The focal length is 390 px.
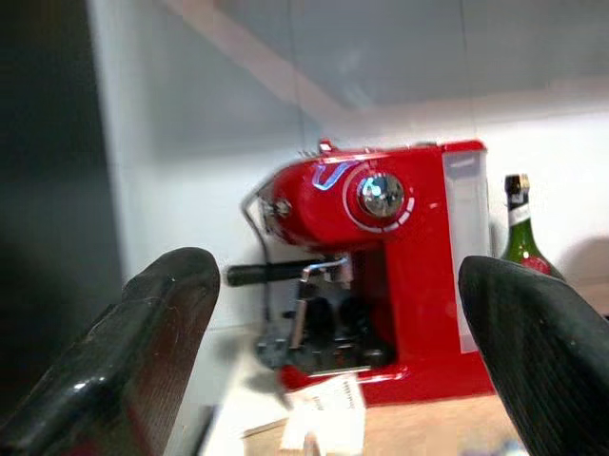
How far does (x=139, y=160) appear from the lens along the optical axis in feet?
1.875

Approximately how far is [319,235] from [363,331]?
155 mm

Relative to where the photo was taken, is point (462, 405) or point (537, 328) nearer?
point (537, 328)

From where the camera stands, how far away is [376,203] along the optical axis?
38.8 centimetres

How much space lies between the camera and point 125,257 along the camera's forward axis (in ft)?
1.877

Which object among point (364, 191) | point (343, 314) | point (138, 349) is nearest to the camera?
point (138, 349)

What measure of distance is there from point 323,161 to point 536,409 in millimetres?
338

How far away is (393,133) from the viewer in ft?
2.000

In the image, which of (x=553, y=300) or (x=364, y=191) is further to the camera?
(x=364, y=191)

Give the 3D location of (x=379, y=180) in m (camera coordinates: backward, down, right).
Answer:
(-0.389, -0.050, 0.072)

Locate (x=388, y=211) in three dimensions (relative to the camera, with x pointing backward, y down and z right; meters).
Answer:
(-0.390, -0.018, 0.082)

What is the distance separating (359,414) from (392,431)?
3.7 centimetres

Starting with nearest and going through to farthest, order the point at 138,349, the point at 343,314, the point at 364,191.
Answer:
1. the point at 138,349
2. the point at 364,191
3. the point at 343,314

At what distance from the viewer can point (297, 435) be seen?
362 mm

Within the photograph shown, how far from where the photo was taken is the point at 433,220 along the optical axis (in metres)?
0.399

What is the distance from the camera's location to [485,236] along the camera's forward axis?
16.80 inches

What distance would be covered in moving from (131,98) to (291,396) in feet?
1.551

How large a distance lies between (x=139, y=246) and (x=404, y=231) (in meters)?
0.394

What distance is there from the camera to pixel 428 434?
0.349m

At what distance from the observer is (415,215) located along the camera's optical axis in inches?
15.56

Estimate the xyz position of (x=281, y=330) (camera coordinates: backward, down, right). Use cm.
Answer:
(-44.1, 11.5, -3.0)

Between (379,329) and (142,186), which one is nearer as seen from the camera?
(379,329)

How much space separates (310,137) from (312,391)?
0.372 meters
